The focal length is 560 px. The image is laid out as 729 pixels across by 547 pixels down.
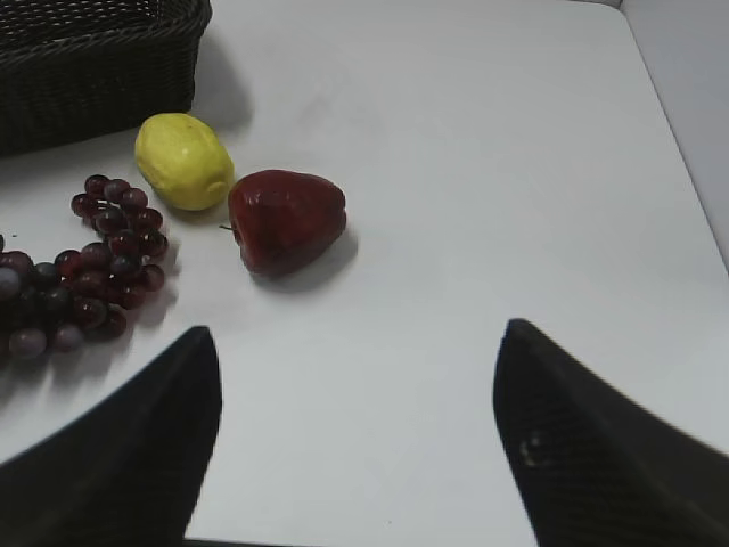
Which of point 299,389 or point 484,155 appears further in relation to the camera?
point 484,155

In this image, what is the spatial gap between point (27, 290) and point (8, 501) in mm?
306

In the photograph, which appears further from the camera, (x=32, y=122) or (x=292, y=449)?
(x=32, y=122)

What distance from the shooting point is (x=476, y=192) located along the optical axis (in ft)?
1.50

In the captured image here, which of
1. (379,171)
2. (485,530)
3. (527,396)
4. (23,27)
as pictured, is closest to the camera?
(527,396)

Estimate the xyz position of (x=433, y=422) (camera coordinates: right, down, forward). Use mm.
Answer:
(41, 104, 345)

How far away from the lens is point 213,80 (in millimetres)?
528

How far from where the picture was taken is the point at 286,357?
0.37 m

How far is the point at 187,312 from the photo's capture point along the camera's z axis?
384 mm

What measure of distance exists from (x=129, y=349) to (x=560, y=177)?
0.36m

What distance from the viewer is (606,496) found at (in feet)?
0.24

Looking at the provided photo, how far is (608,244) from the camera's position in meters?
0.43

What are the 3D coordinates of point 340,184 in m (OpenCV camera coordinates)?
(-0.022, -0.057, 0.459)

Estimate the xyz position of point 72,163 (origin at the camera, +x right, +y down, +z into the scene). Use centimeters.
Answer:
(-23.9, -7.2, 45.7)

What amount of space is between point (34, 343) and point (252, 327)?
12.6cm

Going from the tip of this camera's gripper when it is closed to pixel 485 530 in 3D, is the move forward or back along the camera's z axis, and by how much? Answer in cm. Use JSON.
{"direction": "forward", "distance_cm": 18.9}

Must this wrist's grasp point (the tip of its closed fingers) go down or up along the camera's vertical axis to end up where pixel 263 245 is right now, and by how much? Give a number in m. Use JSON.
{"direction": "up", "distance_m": 0.030}

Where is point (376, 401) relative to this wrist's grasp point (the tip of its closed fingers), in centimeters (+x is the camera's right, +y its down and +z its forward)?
(0.7, 6.8, 23.0)

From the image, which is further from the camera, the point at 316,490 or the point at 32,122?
the point at 32,122

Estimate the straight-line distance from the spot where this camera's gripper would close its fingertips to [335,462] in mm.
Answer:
229

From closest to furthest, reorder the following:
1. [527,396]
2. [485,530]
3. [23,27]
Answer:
[527,396], [485,530], [23,27]

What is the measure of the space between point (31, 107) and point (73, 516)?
1.432 feet

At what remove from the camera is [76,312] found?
337 millimetres

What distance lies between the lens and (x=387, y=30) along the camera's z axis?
0.59 meters

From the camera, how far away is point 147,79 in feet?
1.45

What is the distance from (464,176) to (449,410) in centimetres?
20.5

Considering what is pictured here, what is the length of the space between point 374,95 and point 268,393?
301 mm
